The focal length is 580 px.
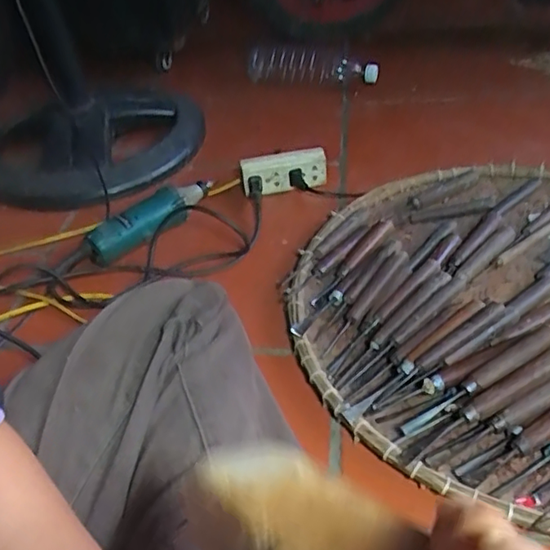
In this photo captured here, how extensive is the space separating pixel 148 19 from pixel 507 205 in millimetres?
876

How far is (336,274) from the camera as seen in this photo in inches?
28.18

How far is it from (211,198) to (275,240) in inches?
5.88

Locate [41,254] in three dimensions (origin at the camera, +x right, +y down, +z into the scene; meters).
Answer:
(-0.340, -0.030, 0.840)

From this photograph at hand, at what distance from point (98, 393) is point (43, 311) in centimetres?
34.2

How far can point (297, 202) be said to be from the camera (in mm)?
879

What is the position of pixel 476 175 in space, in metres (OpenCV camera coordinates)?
(0.286, -0.142, 0.819)

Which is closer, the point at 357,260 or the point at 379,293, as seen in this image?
the point at 379,293

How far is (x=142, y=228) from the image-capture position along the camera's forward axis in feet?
2.578

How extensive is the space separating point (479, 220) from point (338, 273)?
207 mm

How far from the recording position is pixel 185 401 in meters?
0.418

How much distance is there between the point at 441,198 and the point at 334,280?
0.223 meters

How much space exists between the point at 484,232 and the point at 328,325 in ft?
0.778

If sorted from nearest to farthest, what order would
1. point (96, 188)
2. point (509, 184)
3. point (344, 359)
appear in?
1. point (344, 359)
2. point (509, 184)
3. point (96, 188)

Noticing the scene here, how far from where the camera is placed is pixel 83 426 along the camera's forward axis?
0.410 meters

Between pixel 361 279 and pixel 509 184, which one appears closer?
pixel 361 279

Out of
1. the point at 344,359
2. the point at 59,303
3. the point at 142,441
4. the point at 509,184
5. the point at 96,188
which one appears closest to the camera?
the point at 142,441

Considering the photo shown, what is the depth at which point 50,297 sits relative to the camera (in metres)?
0.723

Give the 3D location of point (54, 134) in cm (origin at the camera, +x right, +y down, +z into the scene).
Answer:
(-37.6, -24.0, 98.3)

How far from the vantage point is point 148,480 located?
1.277ft

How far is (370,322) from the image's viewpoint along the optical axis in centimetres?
63.5

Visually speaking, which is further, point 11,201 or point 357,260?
point 11,201

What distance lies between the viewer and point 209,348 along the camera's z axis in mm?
458
